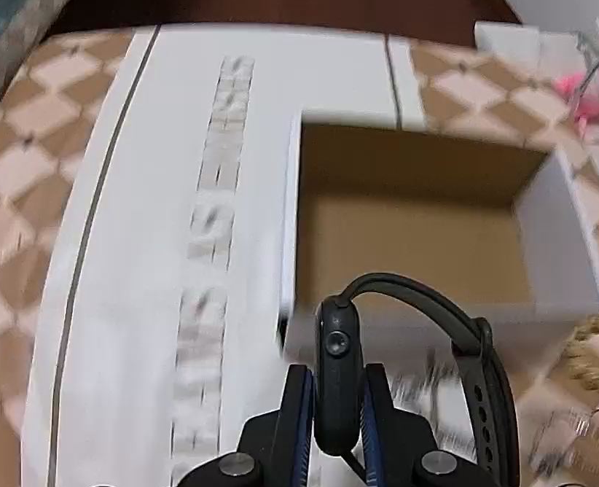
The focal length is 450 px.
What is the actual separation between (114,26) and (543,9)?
1.22 m

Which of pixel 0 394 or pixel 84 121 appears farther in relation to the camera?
pixel 84 121

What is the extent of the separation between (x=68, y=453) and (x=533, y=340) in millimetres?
283

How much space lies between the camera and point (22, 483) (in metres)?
0.20

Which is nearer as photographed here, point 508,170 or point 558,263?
point 558,263

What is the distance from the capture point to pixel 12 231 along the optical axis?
276mm

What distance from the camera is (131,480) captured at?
0.21 m

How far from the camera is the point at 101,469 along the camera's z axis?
0.21 m

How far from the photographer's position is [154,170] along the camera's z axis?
309mm

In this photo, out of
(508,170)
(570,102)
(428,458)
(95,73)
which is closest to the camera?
(428,458)

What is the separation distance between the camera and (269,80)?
0.36 meters

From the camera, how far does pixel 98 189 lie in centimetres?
29.8

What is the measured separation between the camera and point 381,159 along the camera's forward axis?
277 millimetres

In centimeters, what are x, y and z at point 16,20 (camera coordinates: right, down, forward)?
(-34.8, -27.1, 41.3)

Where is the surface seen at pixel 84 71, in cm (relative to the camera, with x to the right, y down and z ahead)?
(-20.1, -16.0, 35.9)

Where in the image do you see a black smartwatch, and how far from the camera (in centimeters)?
[339, 356], 9.9 centimeters

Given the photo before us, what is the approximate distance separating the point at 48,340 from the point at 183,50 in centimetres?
27.6

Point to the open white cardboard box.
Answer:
[556,309]

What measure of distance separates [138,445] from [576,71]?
1.06 m
